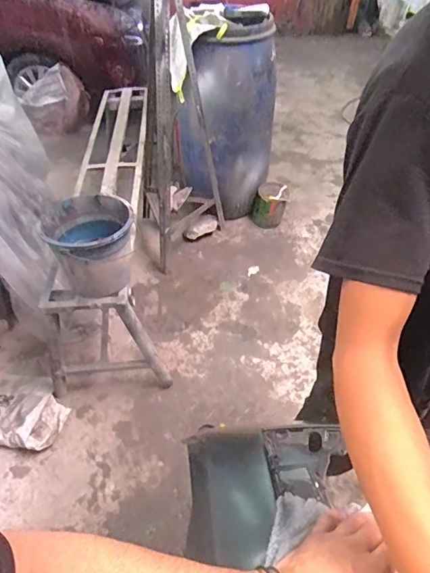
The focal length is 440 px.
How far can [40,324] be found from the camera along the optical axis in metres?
1.673

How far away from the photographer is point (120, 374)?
1.697 metres

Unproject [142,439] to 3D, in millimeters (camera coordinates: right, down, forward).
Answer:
(-253, 538, 1548)

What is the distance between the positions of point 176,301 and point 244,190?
65.4 cm

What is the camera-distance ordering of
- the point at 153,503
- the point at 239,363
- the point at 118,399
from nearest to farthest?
1. the point at 153,503
2. the point at 118,399
3. the point at 239,363

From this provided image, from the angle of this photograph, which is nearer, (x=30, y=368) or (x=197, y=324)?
(x=30, y=368)

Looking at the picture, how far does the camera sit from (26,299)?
1.566 metres

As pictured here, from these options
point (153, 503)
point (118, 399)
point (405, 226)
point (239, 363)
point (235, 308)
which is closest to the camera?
point (405, 226)

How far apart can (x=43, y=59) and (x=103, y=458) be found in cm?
194.1

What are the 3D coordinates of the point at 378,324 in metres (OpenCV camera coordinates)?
(0.160, 0.038, 0.432)

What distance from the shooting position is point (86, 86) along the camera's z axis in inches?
99.42

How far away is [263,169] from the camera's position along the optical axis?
214.7 centimetres

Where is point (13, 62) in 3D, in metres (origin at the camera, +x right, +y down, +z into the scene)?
(-0.991, -1.101, 2.163)

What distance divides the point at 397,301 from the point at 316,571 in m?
0.266

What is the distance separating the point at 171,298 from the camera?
2067 millimetres

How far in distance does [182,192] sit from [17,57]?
1.025 m

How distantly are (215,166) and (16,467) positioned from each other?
1.440 m

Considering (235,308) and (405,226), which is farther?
(235,308)

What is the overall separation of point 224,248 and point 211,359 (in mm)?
671

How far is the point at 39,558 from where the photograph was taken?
13.56 inches

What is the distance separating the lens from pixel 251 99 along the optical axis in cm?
180.3

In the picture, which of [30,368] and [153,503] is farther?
[30,368]

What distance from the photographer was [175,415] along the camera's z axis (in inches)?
63.90
